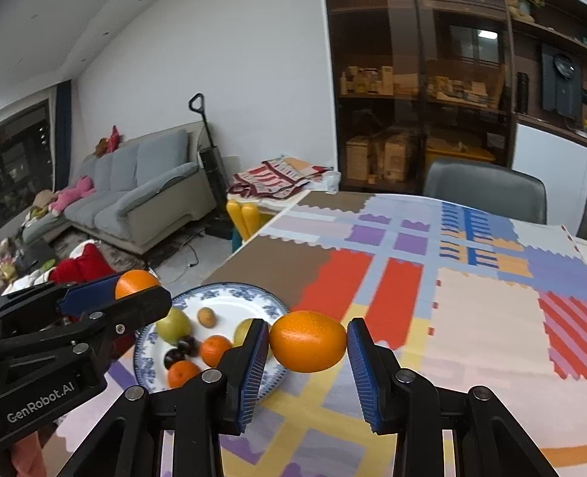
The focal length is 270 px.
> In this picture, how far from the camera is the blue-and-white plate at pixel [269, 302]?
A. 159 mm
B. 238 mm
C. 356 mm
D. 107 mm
C
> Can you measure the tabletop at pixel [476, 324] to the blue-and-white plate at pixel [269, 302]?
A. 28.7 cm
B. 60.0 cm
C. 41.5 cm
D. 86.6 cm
A
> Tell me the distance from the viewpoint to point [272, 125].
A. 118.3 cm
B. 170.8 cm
B
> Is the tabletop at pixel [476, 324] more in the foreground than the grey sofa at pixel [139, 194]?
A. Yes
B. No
A
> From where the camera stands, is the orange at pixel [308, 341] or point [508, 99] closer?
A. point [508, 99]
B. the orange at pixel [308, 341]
B
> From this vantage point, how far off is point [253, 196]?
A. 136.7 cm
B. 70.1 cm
A
